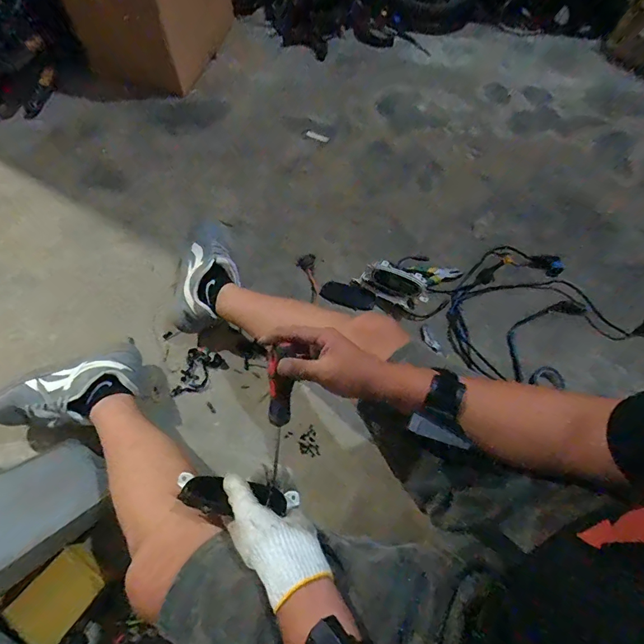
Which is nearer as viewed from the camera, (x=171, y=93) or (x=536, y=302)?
(x=536, y=302)

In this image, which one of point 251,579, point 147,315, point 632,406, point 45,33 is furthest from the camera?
point 45,33

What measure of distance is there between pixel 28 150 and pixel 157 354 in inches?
28.93

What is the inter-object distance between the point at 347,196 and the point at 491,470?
831mm

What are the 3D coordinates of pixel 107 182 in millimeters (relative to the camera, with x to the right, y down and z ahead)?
(-570, -371, 1067)

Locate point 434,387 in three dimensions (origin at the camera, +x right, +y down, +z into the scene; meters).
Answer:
(0.128, 0.075, 0.457)

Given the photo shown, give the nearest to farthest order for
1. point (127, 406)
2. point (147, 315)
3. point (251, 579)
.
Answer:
1. point (251, 579)
2. point (127, 406)
3. point (147, 315)

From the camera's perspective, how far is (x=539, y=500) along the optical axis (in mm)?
422

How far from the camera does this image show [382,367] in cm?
47.1

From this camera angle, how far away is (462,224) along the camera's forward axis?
1053mm

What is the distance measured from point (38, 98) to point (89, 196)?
34.7 cm

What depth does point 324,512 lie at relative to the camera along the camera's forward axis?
74.5cm

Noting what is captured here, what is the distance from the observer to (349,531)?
732 millimetres

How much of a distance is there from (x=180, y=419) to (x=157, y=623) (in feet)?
1.374

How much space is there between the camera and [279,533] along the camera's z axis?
42.5cm

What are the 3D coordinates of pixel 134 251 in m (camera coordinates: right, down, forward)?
(-0.448, -0.169, 0.957)

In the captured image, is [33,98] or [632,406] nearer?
[632,406]

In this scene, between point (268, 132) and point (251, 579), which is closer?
point (251, 579)

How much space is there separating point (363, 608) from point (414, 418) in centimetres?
19.6

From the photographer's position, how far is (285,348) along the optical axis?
0.457 metres

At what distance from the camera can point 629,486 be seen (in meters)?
0.390

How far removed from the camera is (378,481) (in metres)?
0.787

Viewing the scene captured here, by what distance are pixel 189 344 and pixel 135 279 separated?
22.5 centimetres
